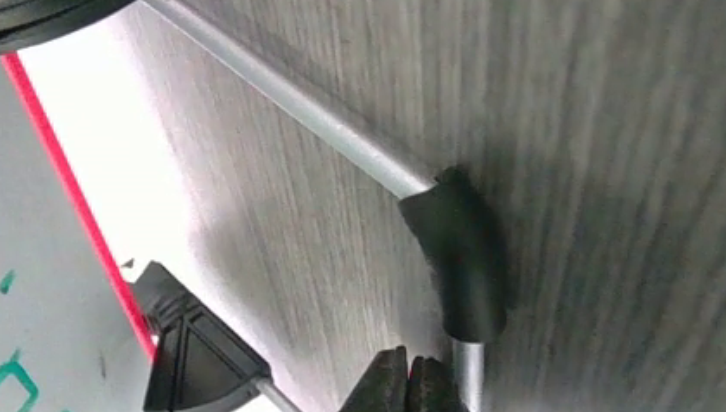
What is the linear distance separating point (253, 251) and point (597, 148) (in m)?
0.15

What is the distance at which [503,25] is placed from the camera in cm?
7.8

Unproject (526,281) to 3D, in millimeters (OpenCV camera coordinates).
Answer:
(23, 10, 101)

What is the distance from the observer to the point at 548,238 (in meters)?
0.09

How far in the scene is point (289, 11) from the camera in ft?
0.39

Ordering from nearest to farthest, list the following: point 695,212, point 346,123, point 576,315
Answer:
point 695,212
point 576,315
point 346,123

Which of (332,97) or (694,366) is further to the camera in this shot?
(332,97)

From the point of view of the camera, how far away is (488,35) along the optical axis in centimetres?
8.1

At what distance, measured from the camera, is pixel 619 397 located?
3.80 inches

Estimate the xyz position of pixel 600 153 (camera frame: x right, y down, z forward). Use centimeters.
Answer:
(2.4, -0.5, 7.6)

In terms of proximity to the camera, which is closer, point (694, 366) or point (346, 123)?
point (694, 366)

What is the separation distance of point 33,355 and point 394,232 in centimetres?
15.0

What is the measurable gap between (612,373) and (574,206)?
26mm

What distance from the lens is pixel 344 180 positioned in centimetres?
13.5

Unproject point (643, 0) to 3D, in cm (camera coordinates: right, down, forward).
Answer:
(2.3, -1.7, 6.2)

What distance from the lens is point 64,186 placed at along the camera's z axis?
0.23 m

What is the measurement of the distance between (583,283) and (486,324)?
0.02 metres

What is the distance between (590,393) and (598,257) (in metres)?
0.03

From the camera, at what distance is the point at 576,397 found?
0.11 metres

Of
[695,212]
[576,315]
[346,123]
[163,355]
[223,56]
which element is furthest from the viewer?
[163,355]

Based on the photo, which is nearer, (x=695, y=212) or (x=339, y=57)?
(x=695, y=212)

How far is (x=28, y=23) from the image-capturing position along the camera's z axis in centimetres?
16.0
